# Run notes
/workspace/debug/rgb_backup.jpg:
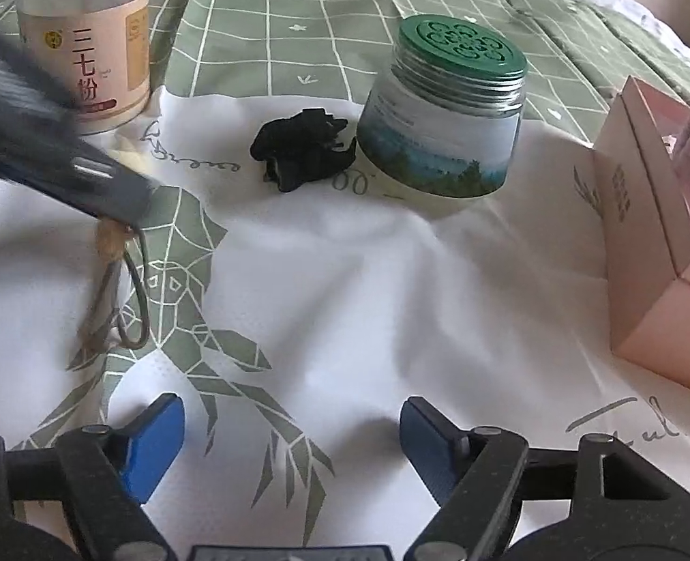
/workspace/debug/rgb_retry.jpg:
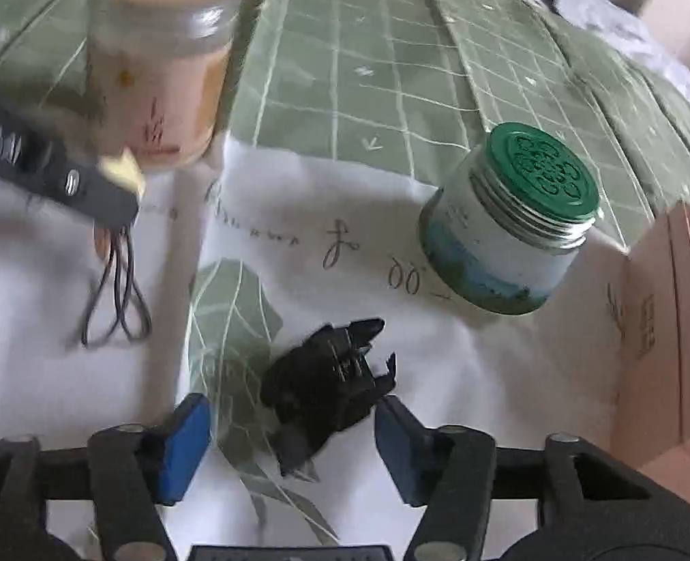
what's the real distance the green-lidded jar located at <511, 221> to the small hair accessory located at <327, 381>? approx. 0.112m
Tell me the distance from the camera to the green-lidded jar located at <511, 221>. approx. 0.220m
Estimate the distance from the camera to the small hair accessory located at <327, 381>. approx. 0.176m
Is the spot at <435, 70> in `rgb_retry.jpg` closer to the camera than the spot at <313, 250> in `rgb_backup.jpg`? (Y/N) N
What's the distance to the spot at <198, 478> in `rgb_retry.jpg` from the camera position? approx. 0.166m
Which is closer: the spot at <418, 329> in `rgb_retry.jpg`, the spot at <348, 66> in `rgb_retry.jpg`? the spot at <418, 329> in `rgb_retry.jpg`
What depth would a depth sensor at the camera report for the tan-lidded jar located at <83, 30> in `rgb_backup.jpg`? approx. 0.200m
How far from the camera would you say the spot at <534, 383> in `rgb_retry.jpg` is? approx. 0.241m
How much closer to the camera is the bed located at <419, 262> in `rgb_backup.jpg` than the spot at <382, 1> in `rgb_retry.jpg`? 0.258m
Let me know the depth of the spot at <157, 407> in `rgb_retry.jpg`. approx. 0.176m
